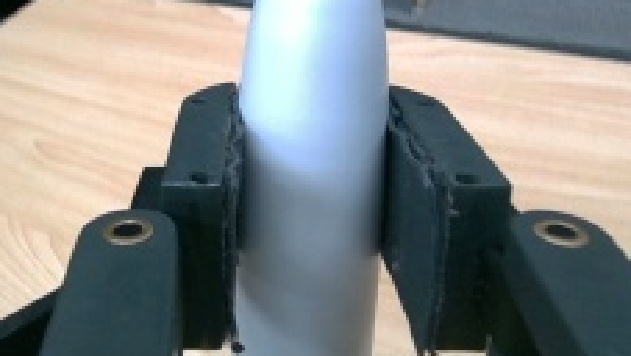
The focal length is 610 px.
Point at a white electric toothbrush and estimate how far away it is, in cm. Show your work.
Pixel: (315, 62)
Opposite edges: (240, 95), (387, 99)
Size in the image = √((387 - 240)² + (99 - 95)²) = 147 px
Physical size ≈ 2.2 cm
Depth = focal length × physical size / size in the image = 610 × 2.2 / 147 = 9.1 cm
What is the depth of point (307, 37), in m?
0.086
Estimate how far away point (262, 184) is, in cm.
9.2
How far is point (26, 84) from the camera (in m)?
0.446
